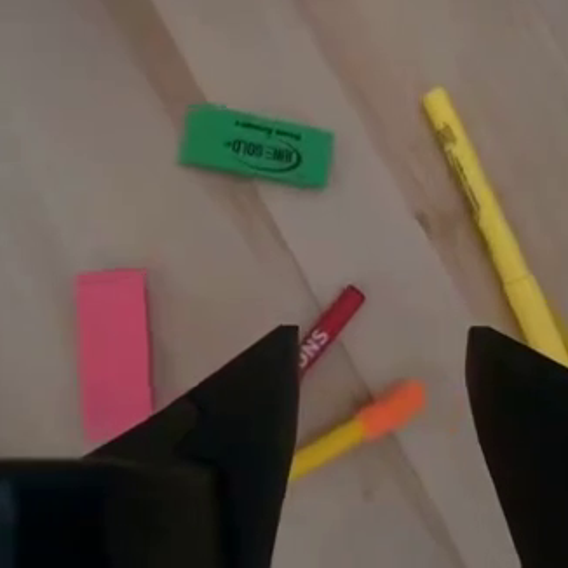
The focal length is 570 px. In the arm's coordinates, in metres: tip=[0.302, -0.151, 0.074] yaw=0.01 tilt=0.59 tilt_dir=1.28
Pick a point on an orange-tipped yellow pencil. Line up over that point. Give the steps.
Orange-tipped yellow pencil: at (351, 429)
Going straight down, the gripper lands at: (325, 367)
Offset right in the image ≈ 0.008 m
Offset up in the image ≈ -0.020 m
Image right, in the arm's axes = (cos(yaw), sin(yaw)) = (cos(0.01), sin(0.01)) = (1.000, 0.010)
Image up, in the arm's axes = (-sin(yaw), cos(yaw)) = (-0.010, 1.000)
Move = offset right × image right + offset up × image up = 0.008 × (1.000, 0.010) + (-0.020) × (-0.010, 1.000) = (0.008, -0.020) m
Goal = tip + move = (0.302, -0.151) + (0.008, -0.020) = (0.310, -0.171) m
Length of the move = √(0.008² + (-0.020)²) = 0.022 m
Lined up before the move (within 0.02 m)? 0.022 ≥ 0.02, so no
